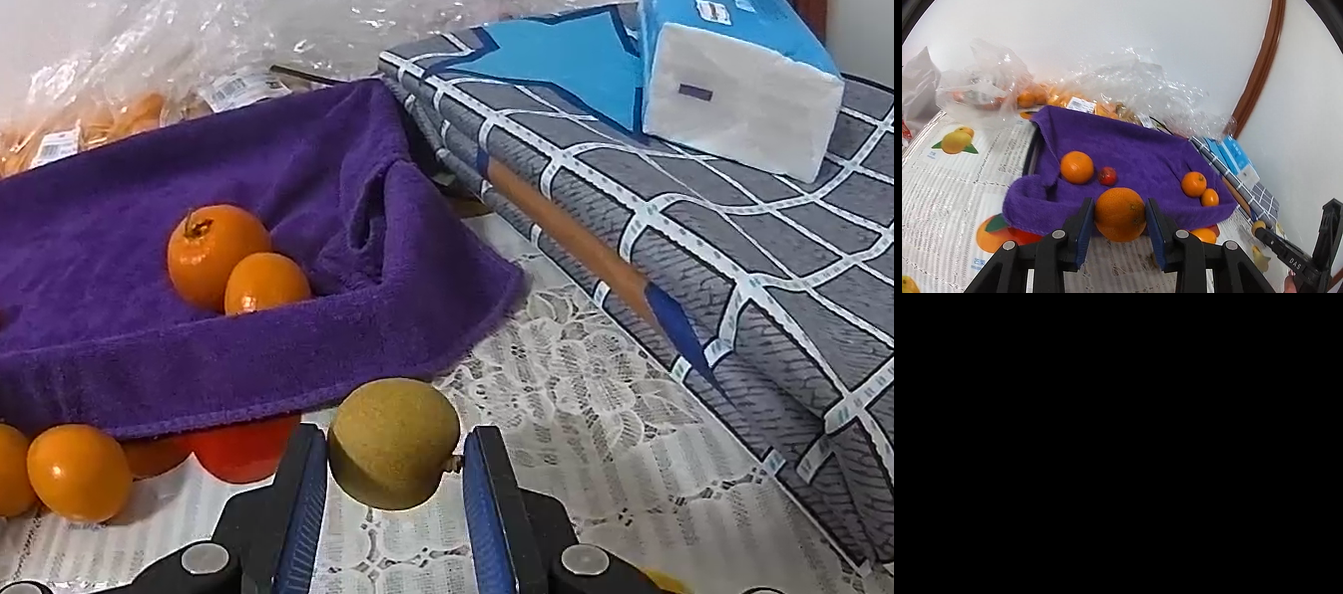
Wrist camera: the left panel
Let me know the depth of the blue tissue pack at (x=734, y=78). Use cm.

21.5

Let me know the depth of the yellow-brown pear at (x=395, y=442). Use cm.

11.2

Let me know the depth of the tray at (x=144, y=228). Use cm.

32.1

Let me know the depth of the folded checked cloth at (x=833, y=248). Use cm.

18.1

